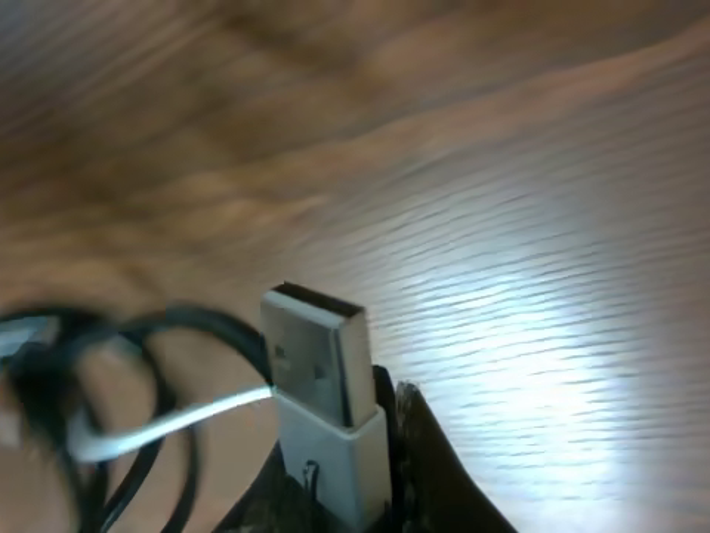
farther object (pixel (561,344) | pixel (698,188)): pixel (561,344)
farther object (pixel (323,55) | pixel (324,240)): pixel (324,240)
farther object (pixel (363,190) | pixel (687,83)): pixel (363,190)
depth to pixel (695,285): 17cm
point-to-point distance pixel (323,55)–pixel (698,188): 14cm
